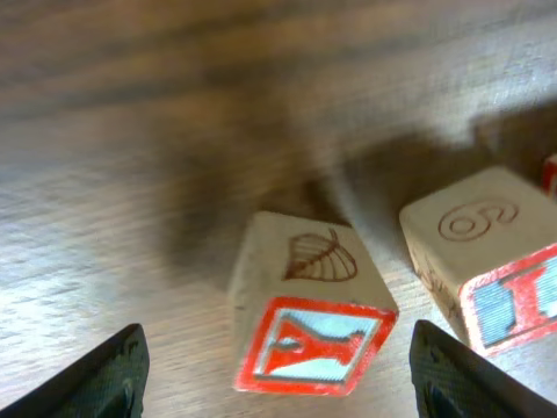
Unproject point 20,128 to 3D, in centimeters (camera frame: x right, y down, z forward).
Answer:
(-5.5, -1.7, 8.0)

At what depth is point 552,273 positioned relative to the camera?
8.1cm

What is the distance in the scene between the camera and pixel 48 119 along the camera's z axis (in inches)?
3.15

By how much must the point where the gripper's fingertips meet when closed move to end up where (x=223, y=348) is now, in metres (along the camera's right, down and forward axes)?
(-0.018, 0.012, 0.028)

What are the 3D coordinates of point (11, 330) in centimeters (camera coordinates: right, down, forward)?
(-7.7, 3.5, 10.8)

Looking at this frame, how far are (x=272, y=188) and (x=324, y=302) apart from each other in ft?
0.10

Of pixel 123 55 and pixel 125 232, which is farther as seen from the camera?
pixel 125 232

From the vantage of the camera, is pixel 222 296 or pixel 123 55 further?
pixel 222 296

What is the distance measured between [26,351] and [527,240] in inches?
5.46

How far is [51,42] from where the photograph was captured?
0.239 feet

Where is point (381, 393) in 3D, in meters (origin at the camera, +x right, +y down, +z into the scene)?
(0.041, 0.073, 0.148)

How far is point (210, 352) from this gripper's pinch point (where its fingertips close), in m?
0.04

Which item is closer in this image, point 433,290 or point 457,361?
point 457,361

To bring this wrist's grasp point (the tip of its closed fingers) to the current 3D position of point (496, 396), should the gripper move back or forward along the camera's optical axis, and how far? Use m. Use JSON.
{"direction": "back", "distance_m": 0.036}

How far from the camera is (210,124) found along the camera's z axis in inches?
3.35

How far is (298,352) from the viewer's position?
8.4cm

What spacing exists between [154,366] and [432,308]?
9.5cm

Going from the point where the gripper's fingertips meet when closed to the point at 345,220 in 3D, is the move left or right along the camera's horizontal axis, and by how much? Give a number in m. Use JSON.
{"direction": "right", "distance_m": 0.018}

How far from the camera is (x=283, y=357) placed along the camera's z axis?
0.08 meters

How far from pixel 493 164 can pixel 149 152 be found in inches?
3.49

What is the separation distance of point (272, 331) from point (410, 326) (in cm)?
7.1

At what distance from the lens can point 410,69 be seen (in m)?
0.08

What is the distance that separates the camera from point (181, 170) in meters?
0.09

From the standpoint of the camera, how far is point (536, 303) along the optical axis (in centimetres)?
8.4

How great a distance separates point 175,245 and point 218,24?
55 millimetres
